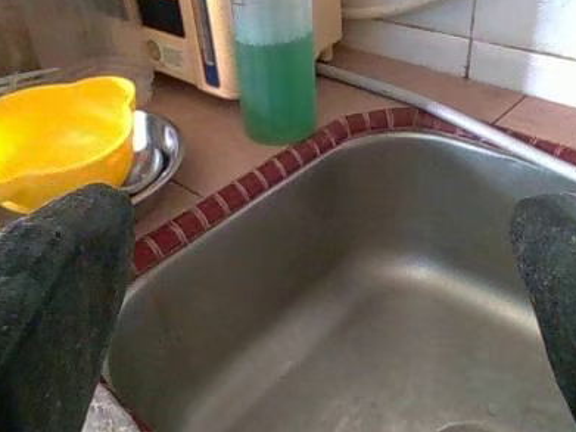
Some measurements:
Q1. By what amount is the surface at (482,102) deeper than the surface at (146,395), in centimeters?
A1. 9.1 cm

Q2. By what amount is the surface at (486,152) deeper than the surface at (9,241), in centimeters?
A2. 36.5 cm

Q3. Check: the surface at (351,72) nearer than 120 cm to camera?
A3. yes

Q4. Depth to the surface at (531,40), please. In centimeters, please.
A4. 46.1 cm

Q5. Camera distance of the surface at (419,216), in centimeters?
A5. 49.7 cm

